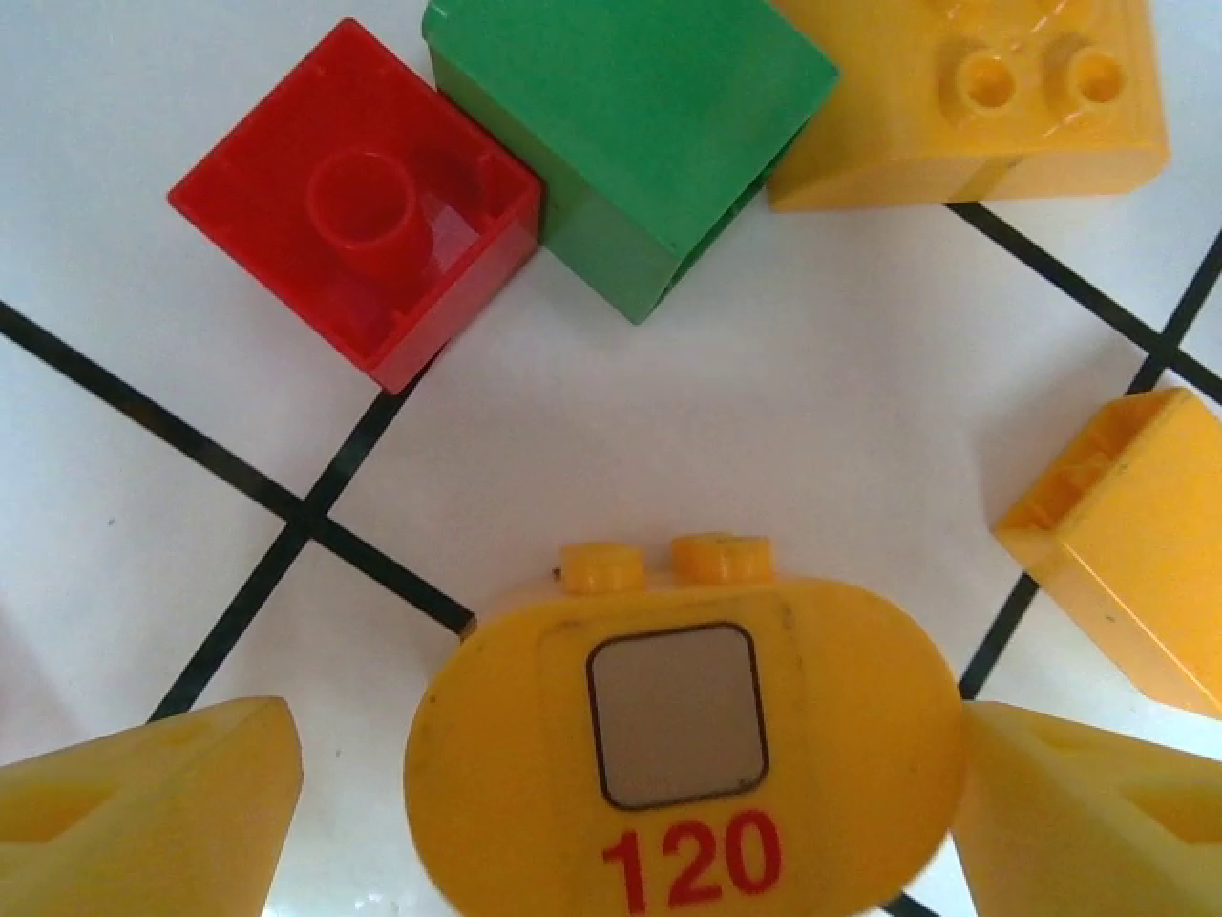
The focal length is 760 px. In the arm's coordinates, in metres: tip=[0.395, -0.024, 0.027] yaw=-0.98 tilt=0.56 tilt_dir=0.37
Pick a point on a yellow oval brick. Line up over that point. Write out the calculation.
Yellow oval brick: at (678, 767)
Going straight down, the gripper lands at: (618, 738)
Gap right in the picture ≈ 0.003 m
Gap up in the picture ≈ 0.001 m
Picture right, in the arm's axes = (cos(yaw), sin(yaw)) = (cos(-0.98), sin(-0.98)) = (0.557, -0.830)
Picture up, in the arm's axes = (-sin(yaw), cos(yaw)) = (0.830, 0.557)
Move = gap right · picture right + gap up · picture up = 0.003 · (0.557, -0.830) + 0.001 · (0.830, 0.557) = (0.003, -0.002) m
Target = tip + move = (0.395, -0.024) + (0.003, -0.002) = (0.398, -0.026) m
Distance to move = √(0.003² + (-0.002)²) = 0.004 m
Lined up before moving (within 0.02 m)? 0.004 < 0.02, so yes
